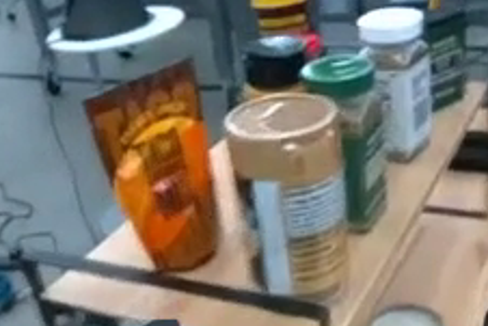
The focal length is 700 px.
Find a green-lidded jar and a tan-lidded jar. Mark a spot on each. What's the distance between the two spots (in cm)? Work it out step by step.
Green-lidded jar: pixel (337, 76), depth ≈ 40.8 cm
Tan-lidded jar: pixel (279, 126), depth ≈ 34.6 cm
Gap across the image ≈ 5.2 cm
Depth gap = 40.8 - 34.6 = 6.2 cm
Total distance = √(gap across the image² + depth gap²) = √(5.2² + 6.2²) = 8.1 cm
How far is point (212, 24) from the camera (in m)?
2.890
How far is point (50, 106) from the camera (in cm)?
345.6
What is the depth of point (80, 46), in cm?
193.8
